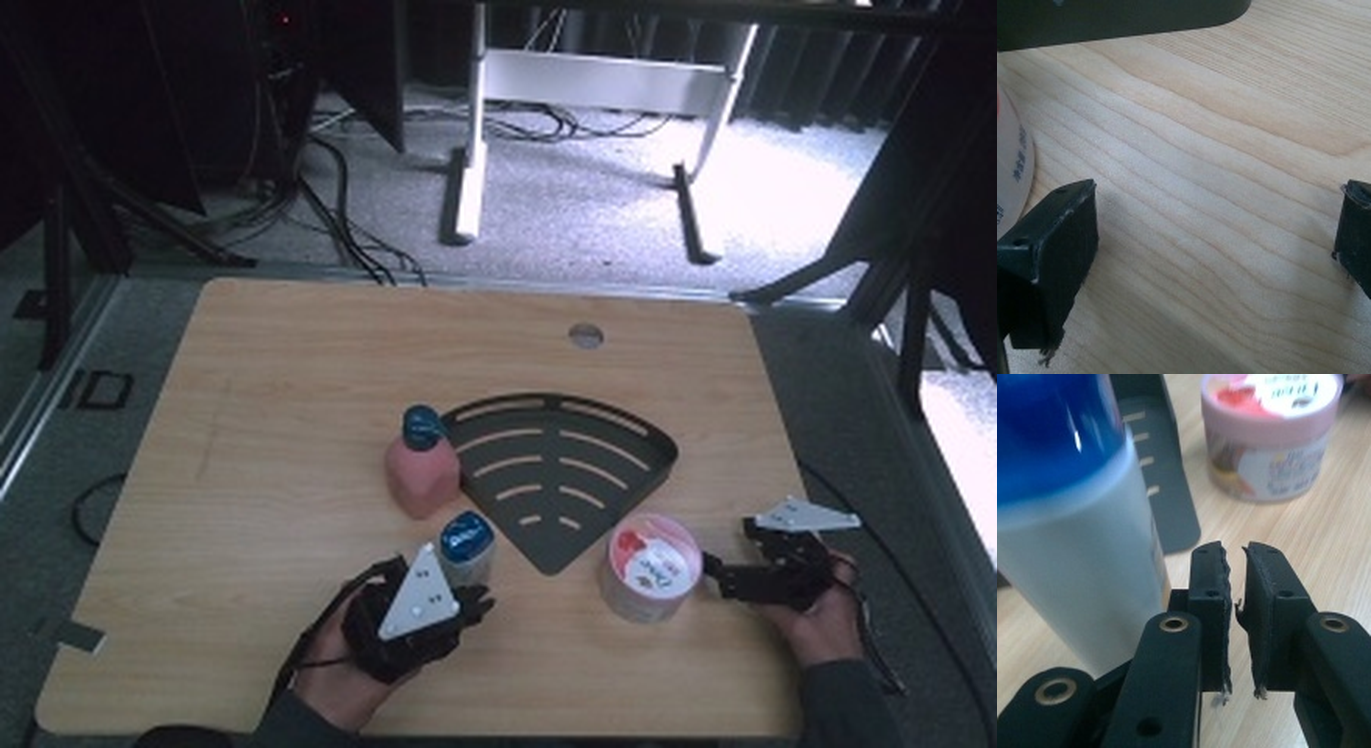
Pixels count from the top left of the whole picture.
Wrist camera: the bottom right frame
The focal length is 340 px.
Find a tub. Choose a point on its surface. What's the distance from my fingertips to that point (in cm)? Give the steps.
Where the fingertips would meet: at (1231, 583), depth ≈ 11.4 cm
Tub: at (1270, 427), depth ≈ 21.0 cm
Ahead = object depth − fingertip depth = 21.0 − 11.4 = 9.6 cm
Right of the fingertips ≈ 3.2 cm
Down from the fingertips ≈ -9.1 cm
Total distance = √(ahead² + right² + down²) = √(9.6² + 3.2² + (-9.1)²) = 13.6 cm
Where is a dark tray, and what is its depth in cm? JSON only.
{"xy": [1173, 491], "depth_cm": 27.2}
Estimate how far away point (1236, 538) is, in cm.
24.0
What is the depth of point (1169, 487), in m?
0.276
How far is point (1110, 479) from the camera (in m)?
0.082
